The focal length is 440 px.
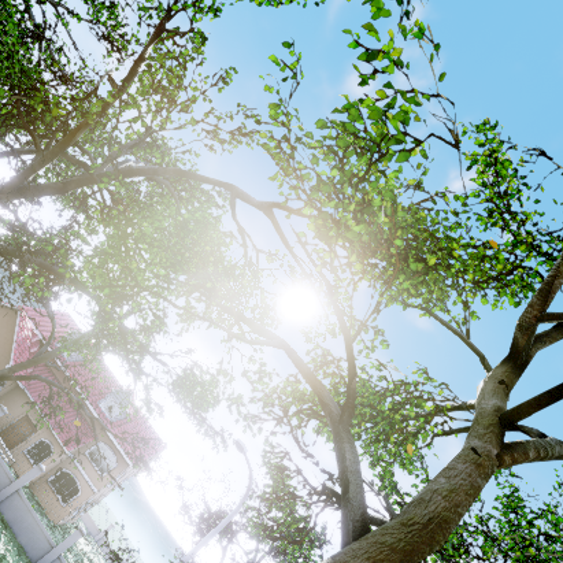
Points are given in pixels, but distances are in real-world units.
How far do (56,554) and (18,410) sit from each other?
41.7 ft

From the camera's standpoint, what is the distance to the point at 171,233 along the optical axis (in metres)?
7.85

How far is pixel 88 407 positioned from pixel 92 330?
13.4 metres

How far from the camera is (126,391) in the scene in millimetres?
32215

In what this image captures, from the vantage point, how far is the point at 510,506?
12.4m

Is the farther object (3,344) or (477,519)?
(3,344)

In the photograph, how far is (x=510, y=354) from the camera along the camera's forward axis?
6.69m

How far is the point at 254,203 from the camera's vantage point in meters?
10.5

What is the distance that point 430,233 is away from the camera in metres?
9.01

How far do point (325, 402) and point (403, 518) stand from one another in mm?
2545

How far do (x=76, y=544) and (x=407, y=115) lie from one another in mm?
36974

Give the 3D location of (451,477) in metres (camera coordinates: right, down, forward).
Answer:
(1.67, 2.00, 4.59)

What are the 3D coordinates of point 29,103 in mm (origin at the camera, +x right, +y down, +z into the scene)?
(-7657, -5334, 12627)

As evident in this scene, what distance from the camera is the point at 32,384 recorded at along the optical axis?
1142 inches

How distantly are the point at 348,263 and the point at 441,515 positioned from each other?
340cm

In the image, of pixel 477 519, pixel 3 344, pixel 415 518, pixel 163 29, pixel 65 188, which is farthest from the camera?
pixel 3 344

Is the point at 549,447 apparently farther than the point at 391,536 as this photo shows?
Yes

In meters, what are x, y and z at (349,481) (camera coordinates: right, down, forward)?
(0.73, 2.28, 4.97)

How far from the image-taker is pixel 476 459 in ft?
15.7

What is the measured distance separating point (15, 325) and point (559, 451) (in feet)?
97.0

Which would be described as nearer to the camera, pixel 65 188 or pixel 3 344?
pixel 65 188

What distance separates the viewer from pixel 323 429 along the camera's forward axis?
7919 millimetres

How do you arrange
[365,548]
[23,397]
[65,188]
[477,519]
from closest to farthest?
[365,548]
[65,188]
[477,519]
[23,397]
